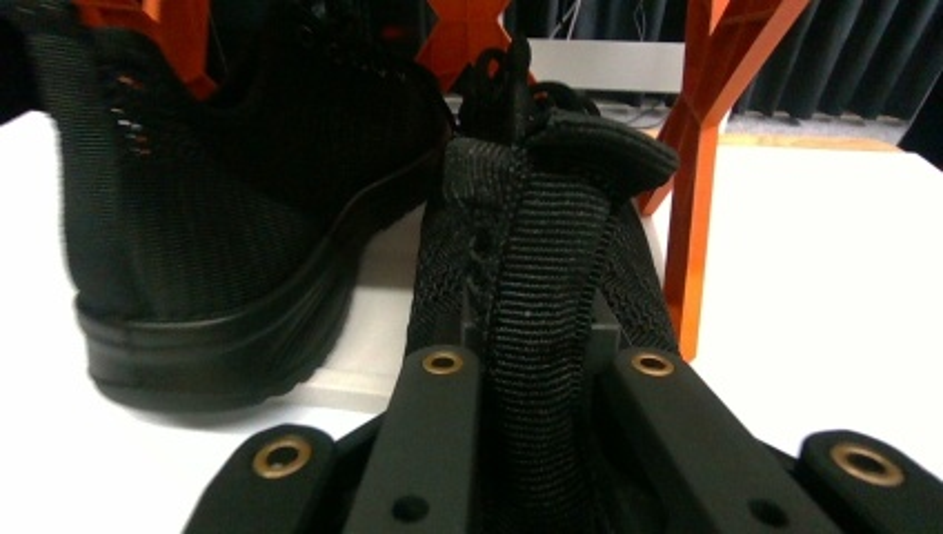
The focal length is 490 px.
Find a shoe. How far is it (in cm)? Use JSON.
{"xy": [234, 192], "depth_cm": 15.9}
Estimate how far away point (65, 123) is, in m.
0.122
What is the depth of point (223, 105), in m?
0.175
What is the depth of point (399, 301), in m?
0.222
